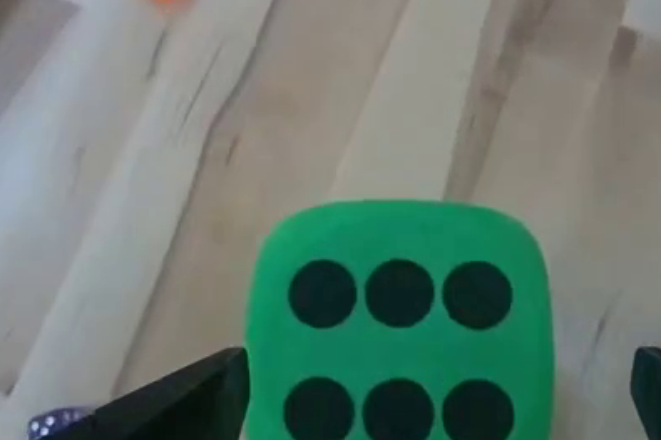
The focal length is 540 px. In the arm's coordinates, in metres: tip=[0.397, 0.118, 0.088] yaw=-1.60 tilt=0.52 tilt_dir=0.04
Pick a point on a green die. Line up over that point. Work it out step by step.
Green die: at (399, 355)
Where the gripper would land: (440, 366)
Error right in the image ≈ -0.010 m
Error up in the image ≈ 0.003 m
Image right, in the arm's axes = (cos(yaw), sin(yaw)) = (cos(-1.60), sin(-1.60)) = (-0.029, -1.000)
Image up, in the arm's axes = (-sin(yaw), cos(yaw)) = (1.000, -0.029)
Move = error right · image right + error up · image up = -0.010 · (-0.029, -1.000) + 0.003 · (1.000, -0.029) = (0.003, 0.010) m
Target = tip + move = (0.397, 0.118) + (0.003, 0.010) = (0.400, 0.128) m
Length of the move = √(0.003² + 0.010²) = 0.010 m
Already lined up (within 0.02 m)? 0.010 < 0.02, so yes
